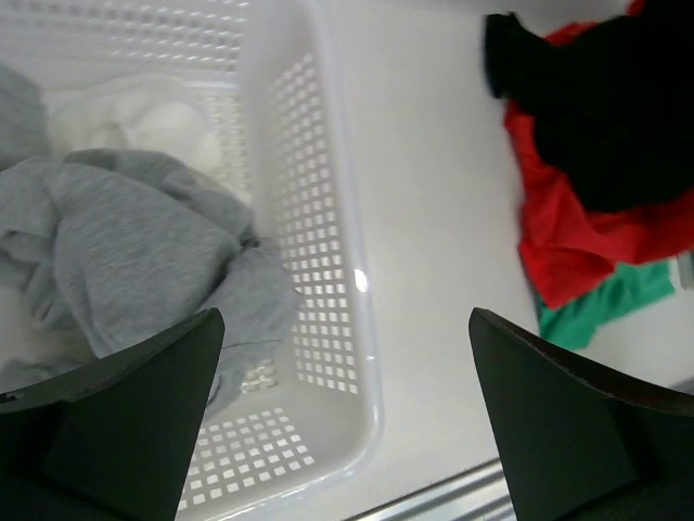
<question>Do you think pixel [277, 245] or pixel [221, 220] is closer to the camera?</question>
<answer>pixel [221, 220]</answer>
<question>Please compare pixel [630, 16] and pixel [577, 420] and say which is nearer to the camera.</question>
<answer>pixel [577, 420]</answer>
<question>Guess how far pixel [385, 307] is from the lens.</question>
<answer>about 42.4 cm</answer>
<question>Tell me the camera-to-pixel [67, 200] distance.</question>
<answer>about 21.9 cm</answer>
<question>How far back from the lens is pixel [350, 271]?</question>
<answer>about 29.5 cm</answer>
